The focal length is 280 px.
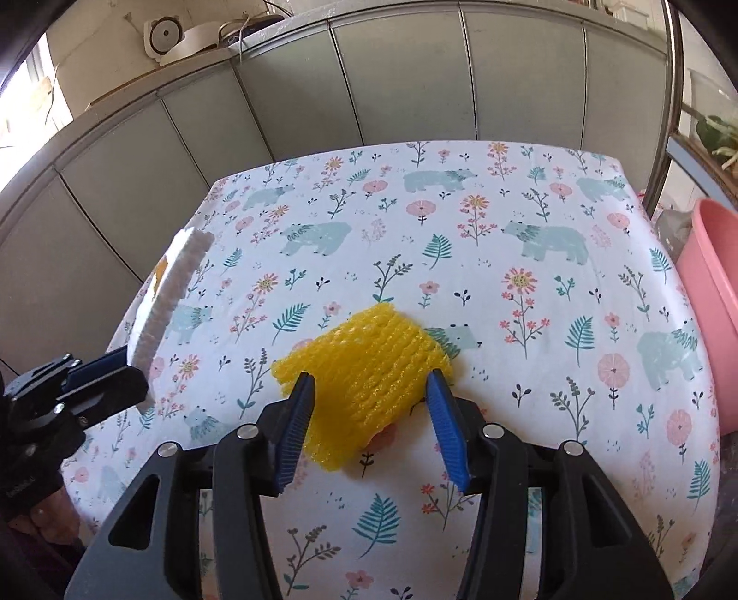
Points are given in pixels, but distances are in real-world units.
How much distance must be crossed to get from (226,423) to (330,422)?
7.1 centimetres

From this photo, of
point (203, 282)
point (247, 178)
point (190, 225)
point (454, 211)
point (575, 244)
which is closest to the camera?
point (575, 244)

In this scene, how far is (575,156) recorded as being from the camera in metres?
0.204

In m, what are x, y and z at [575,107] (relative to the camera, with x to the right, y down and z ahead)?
(0.657, -0.632, 0.559)

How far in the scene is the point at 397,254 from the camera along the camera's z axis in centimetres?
18.8

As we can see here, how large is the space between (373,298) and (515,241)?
0.343 ft

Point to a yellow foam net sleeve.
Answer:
[369, 388]

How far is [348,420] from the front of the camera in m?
0.116

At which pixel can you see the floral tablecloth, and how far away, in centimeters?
[508,323], 14.0 centimeters

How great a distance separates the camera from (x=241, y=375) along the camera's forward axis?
158mm

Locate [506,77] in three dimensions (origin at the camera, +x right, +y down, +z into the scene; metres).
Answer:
(0.410, -0.681, 0.574)

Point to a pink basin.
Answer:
(715, 300)

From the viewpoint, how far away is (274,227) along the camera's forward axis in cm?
24.2

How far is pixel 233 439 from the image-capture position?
0.230ft

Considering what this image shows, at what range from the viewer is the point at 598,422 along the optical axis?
0.311 ft

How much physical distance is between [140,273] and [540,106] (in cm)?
121.9

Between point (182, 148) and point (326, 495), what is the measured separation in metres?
0.857

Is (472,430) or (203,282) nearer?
(472,430)

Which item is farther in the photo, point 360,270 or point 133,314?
point 133,314

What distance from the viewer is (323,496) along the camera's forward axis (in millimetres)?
107
